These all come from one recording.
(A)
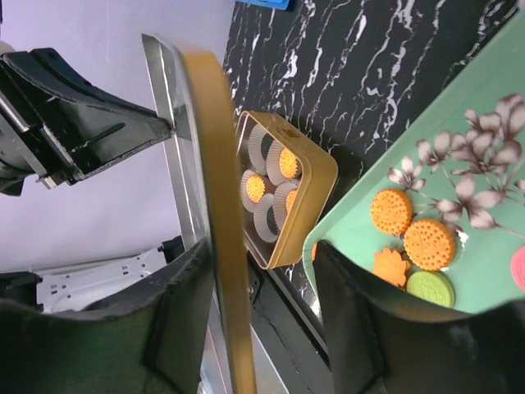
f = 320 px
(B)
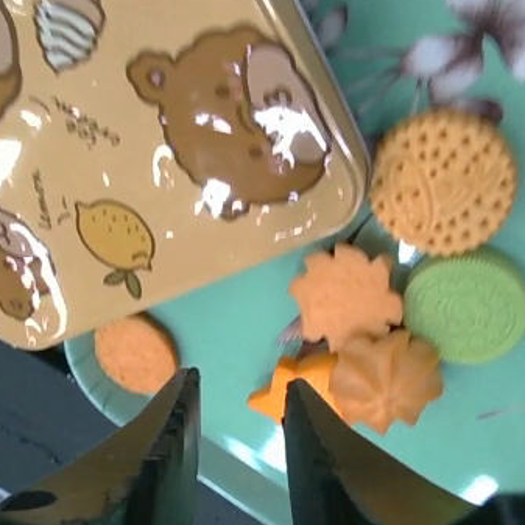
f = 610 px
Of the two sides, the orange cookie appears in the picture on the right.
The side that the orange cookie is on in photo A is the right.
